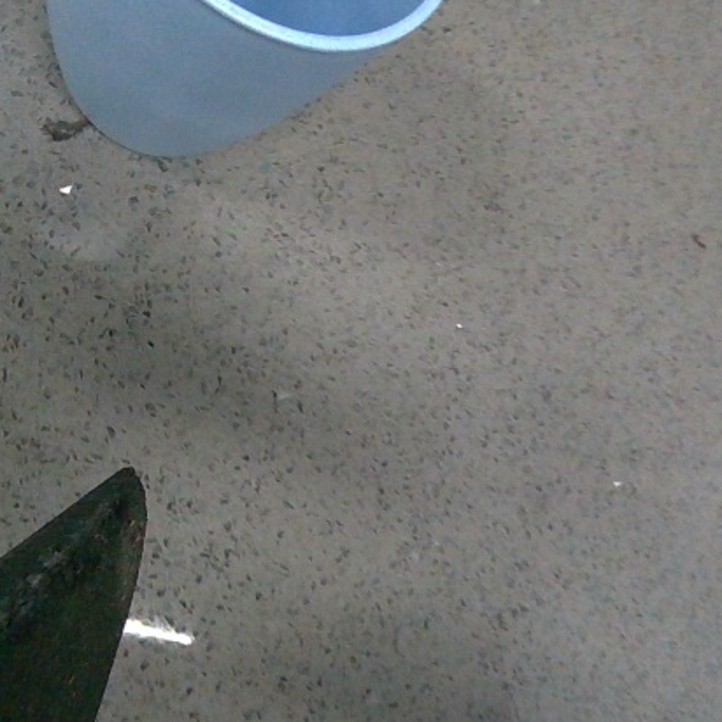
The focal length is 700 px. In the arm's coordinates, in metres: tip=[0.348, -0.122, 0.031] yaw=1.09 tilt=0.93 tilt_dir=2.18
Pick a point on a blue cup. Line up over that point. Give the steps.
Blue cup: at (190, 44)
Spot straight below the gripper: (164, 525)
Error right in the picture ≈ -0.034 m (measured in the arm's xy plane; from this camera angle, the point appears right of the landing spot)
Error up in the picture ≈ 0.081 m
Picture right, in the arm's axes = (cos(yaw), sin(yaw)) = (cos(1.09), sin(1.09)) = (0.462, 0.887)
Picture up, in the arm's axes = (-sin(yaw), cos(yaw)) = (-0.887, 0.462)
Move = error right × picture right + error up × picture up = -0.034 × (0.462, 0.887) + 0.081 × (-0.887, 0.462) = (-0.088, 0.007) m
Target = tip + move = (0.348, -0.122) + (-0.088, 0.007) = (0.260, -0.115) m
Distance to move = √((-0.088)² + 0.007²) = 0.088 m
Lined up to begin with (within 0.02 m)? 0.088 ≥ 0.02, so no
